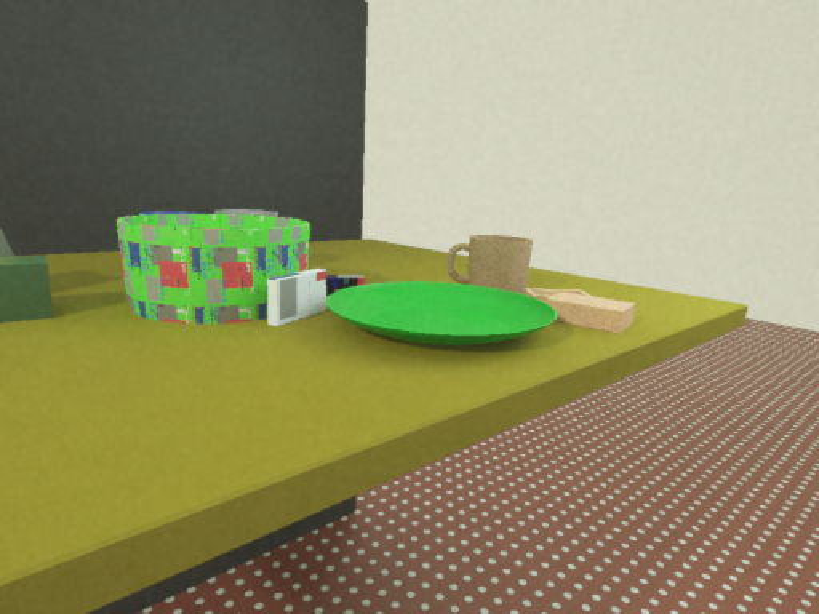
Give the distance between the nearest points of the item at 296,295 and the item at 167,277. 1 cm.
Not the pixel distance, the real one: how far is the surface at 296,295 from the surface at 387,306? 11 cm.
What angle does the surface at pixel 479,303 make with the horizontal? 23 degrees.
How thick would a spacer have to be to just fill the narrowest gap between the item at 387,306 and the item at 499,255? 5 cm.
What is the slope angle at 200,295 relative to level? 85 degrees.
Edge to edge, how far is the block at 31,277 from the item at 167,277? 6 cm.
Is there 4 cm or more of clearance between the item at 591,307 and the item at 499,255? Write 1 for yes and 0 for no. 1
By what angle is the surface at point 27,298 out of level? 90 degrees.
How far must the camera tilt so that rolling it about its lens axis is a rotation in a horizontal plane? 77 degrees.
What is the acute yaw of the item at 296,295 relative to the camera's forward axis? 26 degrees.
